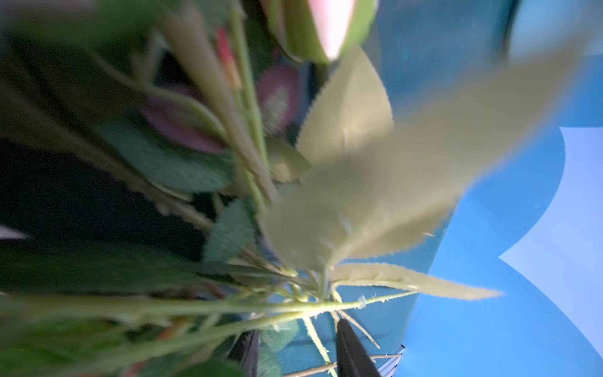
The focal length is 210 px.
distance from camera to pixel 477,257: 36.0 cm
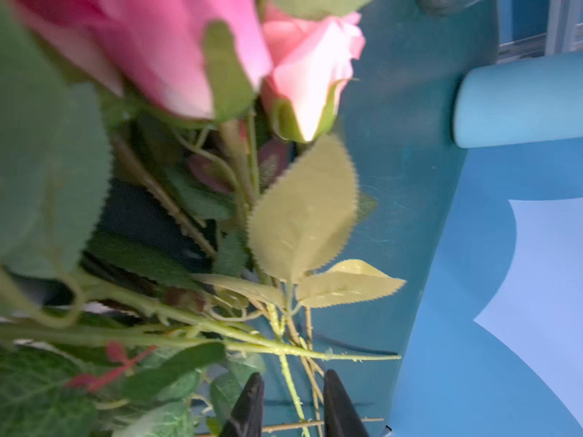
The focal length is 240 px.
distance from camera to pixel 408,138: 27.6 cm
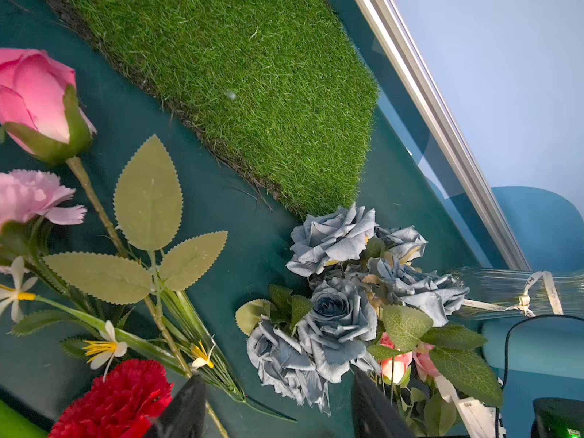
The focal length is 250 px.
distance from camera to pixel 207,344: 18.9 cm
